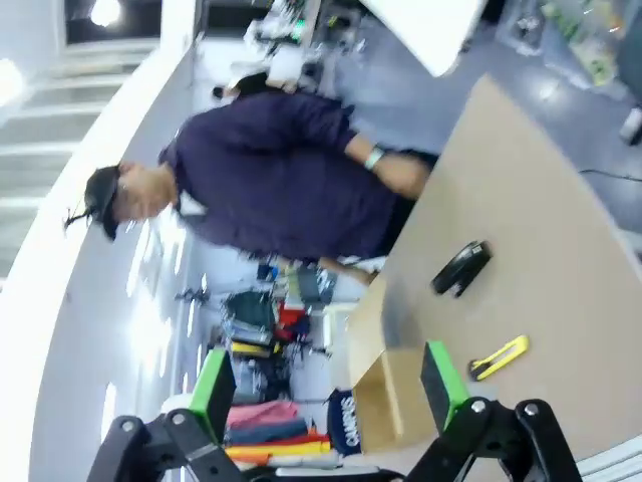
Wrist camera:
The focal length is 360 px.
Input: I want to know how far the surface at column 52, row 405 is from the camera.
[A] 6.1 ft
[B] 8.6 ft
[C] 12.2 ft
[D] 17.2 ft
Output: [A]
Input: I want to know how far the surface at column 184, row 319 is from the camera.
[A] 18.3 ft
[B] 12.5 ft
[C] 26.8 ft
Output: [A]
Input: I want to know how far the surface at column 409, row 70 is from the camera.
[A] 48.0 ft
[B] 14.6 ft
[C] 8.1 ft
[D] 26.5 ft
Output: [C]
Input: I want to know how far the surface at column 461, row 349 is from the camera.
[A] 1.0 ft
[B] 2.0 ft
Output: [B]
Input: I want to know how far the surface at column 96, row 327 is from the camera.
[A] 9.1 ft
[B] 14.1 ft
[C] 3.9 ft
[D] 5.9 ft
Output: [A]
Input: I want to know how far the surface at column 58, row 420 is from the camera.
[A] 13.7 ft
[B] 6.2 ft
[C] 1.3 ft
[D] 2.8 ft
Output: [B]
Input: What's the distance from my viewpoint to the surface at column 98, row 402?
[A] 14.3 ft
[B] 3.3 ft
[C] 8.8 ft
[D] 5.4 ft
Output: [C]
